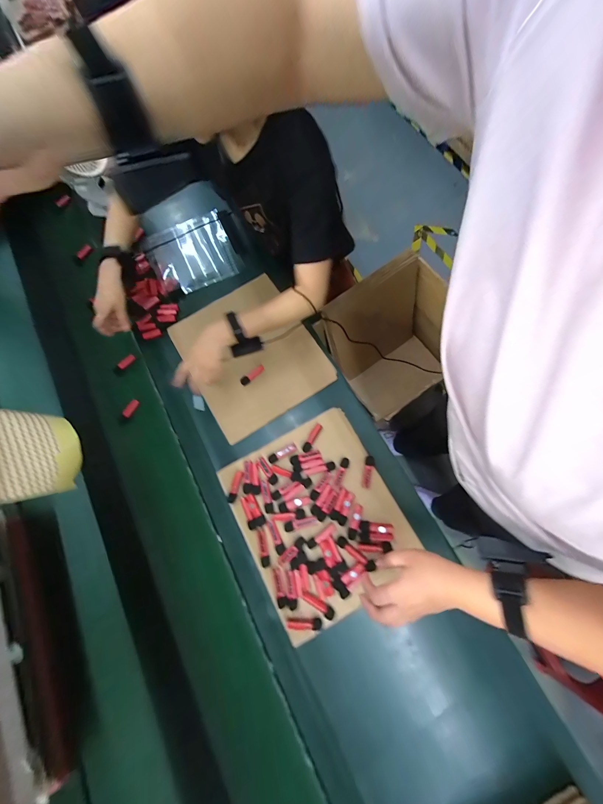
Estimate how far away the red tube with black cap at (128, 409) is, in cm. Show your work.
Opposite edges: (136, 399), (121, 423)
Actual size: about 6.8 cm
Apparent size = sqrt((136 - 121)^2 + (423 - 399)^2) = 28 px
Focal length: about 290 px
Distance = focal length * actual size / apparent size = 290 * 6.8 / 28 = 70.4 cm
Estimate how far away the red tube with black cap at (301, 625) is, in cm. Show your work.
Opposite edges: (286, 624), (322, 624)
Actual size: about 6.5 cm
Apparent size = 322 - 286 = 36 px
Distance = focal length * actual size / apparent size = 290 * 6.5 / 36 = 52.4 cm
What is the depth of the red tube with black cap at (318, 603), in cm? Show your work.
Opposite edges: (302, 590), (334, 617)
Actual size: about 7.6 cm
Apparent size = sqrt((334 - 302)^2 + (617 - 590)^2) = 42 px
Distance = focal length * actual size / apparent size = 290 * 7.6 / 42 = 52.5 cm
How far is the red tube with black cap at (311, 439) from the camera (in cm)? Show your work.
Opposite edges: (320, 424), (304, 452)
Actual size: about 7.1 cm
Apparent size = sqrt((320 - 304)^2 + (452 - 424)^2) = 32 px
Distance = focal length * actual size / apparent size = 290 * 7.1 / 32 = 64.3 cm
